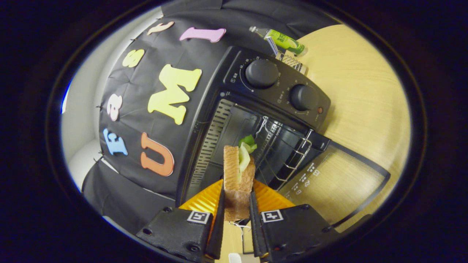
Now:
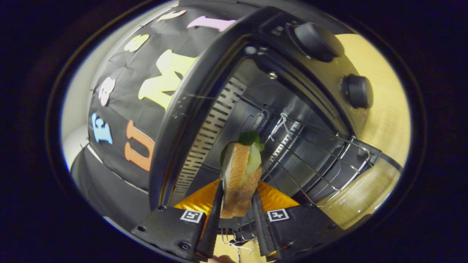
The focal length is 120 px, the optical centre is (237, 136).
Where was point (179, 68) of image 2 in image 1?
[181, 81]
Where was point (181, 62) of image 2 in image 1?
[182, 76]
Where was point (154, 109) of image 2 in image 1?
[165, 120]
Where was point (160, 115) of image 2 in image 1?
[171, 126]
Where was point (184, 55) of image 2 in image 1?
[183, 69]
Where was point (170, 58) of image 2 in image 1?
[171, 73]
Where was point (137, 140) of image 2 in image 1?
[152, 149]
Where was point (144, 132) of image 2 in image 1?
[158, 141]
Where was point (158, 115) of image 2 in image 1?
[169, 125]
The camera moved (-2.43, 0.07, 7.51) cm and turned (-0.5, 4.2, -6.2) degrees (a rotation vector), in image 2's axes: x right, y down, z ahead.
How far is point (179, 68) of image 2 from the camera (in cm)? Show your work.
In image 1: (181, 81)
Lens distortion: too large to triangulate
Depth by eye ≈ 43.1 cm
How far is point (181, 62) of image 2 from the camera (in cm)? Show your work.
In image 1: (182, 76)
Lens distortion: too large to triangulate
Depth by eye ≈ 42.4 cm
